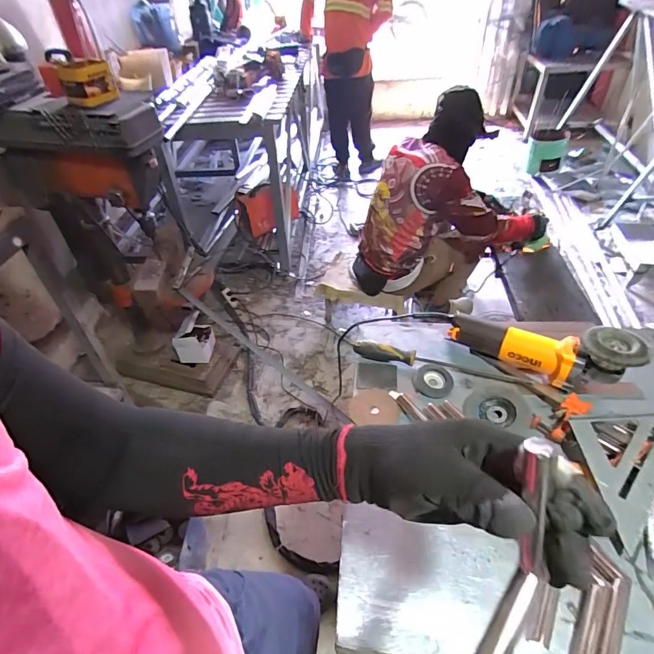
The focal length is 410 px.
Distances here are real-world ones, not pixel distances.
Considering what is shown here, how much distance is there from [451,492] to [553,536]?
6.2 centimetres

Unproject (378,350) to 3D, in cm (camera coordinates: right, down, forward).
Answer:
(9.2, 4.6, 78.4)

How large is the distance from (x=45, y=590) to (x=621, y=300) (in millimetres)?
2758

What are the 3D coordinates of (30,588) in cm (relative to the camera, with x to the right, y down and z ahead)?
(-14.5, 12.8, 18.8)

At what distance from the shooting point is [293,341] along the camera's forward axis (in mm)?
2140

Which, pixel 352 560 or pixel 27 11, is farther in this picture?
pixel 27 11

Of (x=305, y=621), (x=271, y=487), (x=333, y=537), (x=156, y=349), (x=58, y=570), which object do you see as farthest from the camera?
(x=156, y=349)

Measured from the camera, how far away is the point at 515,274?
5.894 ft

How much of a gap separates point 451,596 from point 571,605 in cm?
13.6

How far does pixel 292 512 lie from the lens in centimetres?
147.3

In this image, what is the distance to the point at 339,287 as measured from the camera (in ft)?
6.933

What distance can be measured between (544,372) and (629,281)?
2.114m

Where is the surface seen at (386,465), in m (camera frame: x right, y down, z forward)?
(0.043, 0.103, 0.305)

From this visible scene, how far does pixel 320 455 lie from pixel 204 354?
155.1cm

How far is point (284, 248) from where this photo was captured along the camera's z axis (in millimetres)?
2572

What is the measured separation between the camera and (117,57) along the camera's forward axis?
229.3 centimetres

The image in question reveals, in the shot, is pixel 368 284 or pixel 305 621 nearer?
pixel 305 621

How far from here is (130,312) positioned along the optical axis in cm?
212.1

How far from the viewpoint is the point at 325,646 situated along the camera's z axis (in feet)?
3.872

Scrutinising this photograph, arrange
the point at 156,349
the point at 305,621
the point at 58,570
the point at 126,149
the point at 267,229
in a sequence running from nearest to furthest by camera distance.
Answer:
the point at 58,570 → the point at 305,621 → the point at 126,149 → the point at 156,349 → the point at 267,229

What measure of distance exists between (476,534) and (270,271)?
85.23 inches

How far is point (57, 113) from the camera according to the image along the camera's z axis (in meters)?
1.153

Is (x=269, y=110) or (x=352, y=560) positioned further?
(x=269, y=110)
